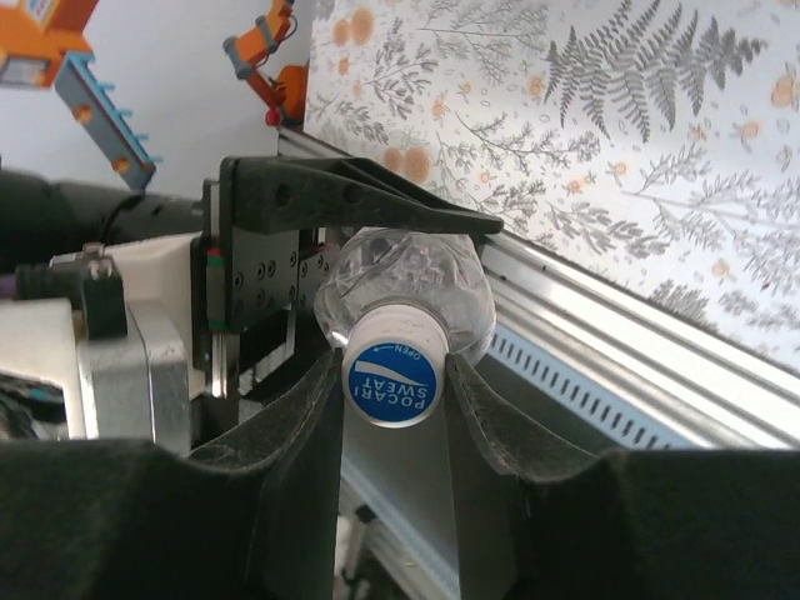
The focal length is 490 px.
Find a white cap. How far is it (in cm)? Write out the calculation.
Position in the image: (393, 368)
Opposite edges: (344, 359), (442, 372)
Size in pixels = sqrt((442 - 344)^2 + (372 - 359)^2) = 99 px
Real size ≈ 2.7 cm
Distance from the camera = focal length * real size / size in pixels = 490 * 2.7 / 99 = 13.4 cm
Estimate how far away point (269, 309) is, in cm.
19.2
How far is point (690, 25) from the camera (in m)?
0.339
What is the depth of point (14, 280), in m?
0.110
